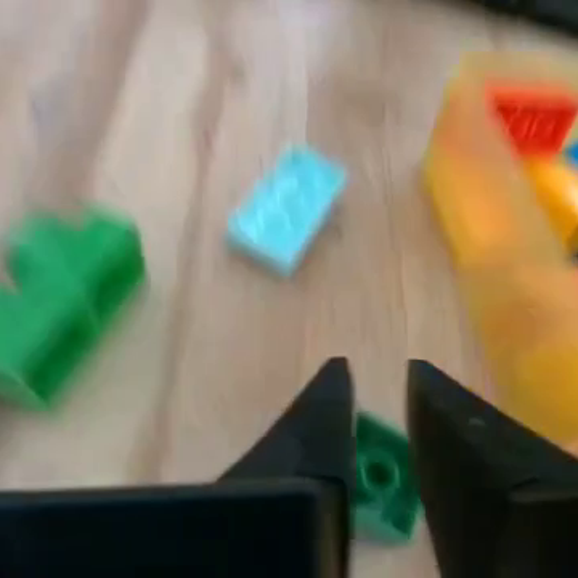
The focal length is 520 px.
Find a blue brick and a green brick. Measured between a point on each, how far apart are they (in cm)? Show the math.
Blue brick: pixel (278, 219), depth ≈ 22.2 cm
Green brick: pixel (21, 329), depth ≈ 15.0 cm
Gap in the image plane ≈ 7.9 cm
Depth gap = 22.2 − 15.0 = 7.2 cm
Total distance = √(gap in the image plane² + depth gap²) = √(7.9² + 7.2²) = 10.7 cm
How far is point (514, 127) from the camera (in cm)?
25.7
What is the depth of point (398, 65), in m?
0.335
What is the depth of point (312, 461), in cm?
6.3
